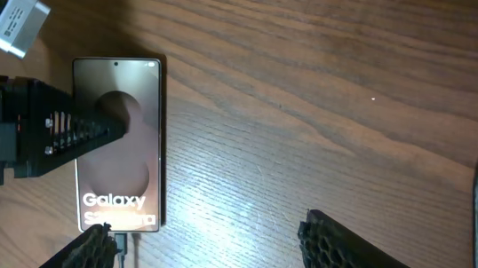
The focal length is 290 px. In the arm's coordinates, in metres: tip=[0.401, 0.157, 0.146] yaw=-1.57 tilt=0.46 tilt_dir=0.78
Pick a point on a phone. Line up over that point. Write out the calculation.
Phone: pixel (116, 82)
Where the gripper would land: (258, 160)
Offset right in the image ≈ -0.122 m
Offset up in the image ≈ 0.064 m
Image right, in the arm's axes = (cos(yaw), sin(yaw)) = (cos(-1.57), sin(-1.57)) = (0.001, -1.000)
Image up, in the arm's axes = (-sin(yaw), cos(yaw)) = (1.000, 0.001)
Move = offset right · image right + offset up · image up = -0.122 · (0.001, -1.000) + 0.064 · (1.000, 0.001) = (0.064, 0.122) m
Goal = tip + move = (0.401, 0.157) + (0.064, 0.122) = (0.465, 0.279) m
Distance to move = √(0.064² + 0.122²) = 0.138 m
Already lined up (within 0.02 m)? 0.138 ≥ 0.02, so no
